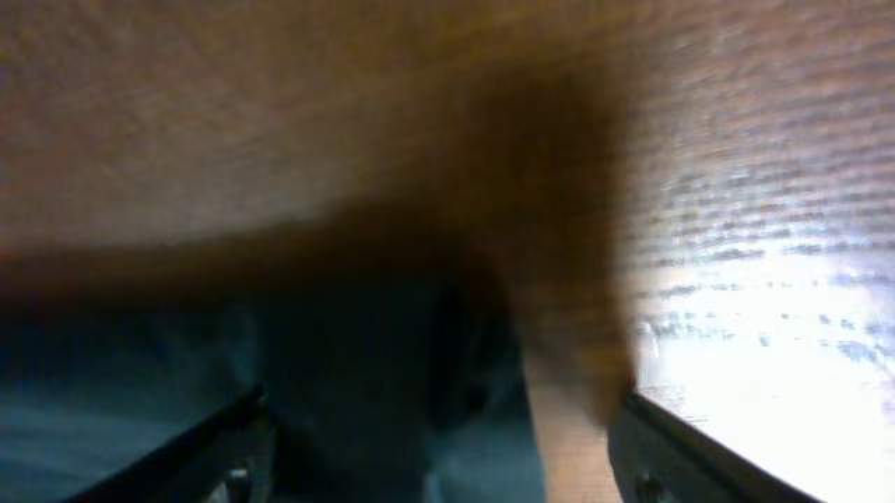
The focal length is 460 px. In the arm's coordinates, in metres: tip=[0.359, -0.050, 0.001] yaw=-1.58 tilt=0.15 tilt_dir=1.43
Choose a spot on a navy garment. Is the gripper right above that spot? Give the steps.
Navy garment: pixel (386, 369)
Where the gripper would land: (442, 416)
Gap right in the picture ≈ -0.012 m
Gap up in the picture ≈ 0.011 m
Picture right, in the arm's axes = (cos(yaw), sin(yaw)) = (cos(-1.58), sin(-1.58)) = (-0.009, -1.000)
Picture up, in the arm's axes = (-sin(yaw), cos(yaw)) = (1.000, -0.009)
Move = gap right · picture right + gap up · picture up = -0.012 · (-0.009, -1.000) + 0.011 · (1.000, -0.009) = (0.011, 0.012) m
Target = tip + move = (0.359, -0.050) + (0.011, 0.012) = (0.370, -0.038) m
Distance to move = √(0.011² + 0.012²) = 0.016 m
Lined up (within 0.02 m)? 0.016 < 0.02, so yes
